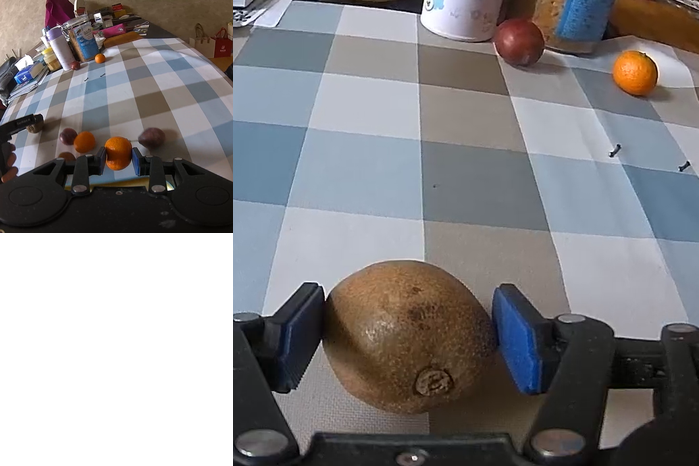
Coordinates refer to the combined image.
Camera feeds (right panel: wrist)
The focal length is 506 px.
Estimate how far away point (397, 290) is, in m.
0.137
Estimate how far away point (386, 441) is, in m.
0.061
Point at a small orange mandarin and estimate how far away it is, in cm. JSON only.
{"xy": [636, 72], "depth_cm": 36.0}
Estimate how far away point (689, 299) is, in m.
0.216
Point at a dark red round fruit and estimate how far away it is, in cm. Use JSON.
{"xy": [520, 43], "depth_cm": 35.8}
